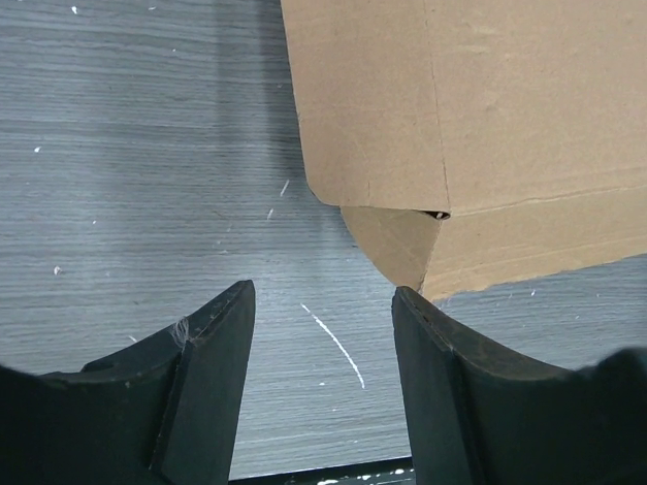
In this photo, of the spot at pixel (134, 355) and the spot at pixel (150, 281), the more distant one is the spot at pixel (150, 281).
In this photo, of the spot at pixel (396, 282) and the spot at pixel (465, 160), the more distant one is the spot at pixel (396, 282).
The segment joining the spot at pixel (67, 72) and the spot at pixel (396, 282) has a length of 20.0 cm.
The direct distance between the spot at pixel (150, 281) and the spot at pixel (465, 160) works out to 18.4 cm.
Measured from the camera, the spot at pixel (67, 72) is 20.6 cm away.
